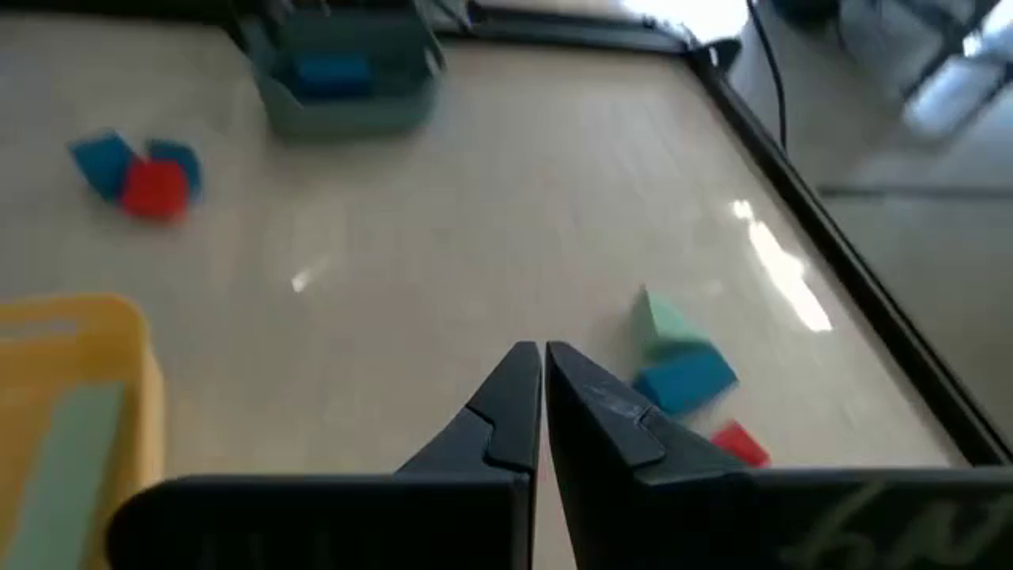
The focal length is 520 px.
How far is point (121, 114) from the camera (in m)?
0.415
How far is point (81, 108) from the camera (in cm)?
41.3
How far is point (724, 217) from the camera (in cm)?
46.8
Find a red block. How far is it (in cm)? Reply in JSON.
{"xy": [152, 198], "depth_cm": 34.8}
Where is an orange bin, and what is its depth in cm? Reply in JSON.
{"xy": [72, 338], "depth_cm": 25.8}
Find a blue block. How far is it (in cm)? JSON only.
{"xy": [684, 382], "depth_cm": 31.9}
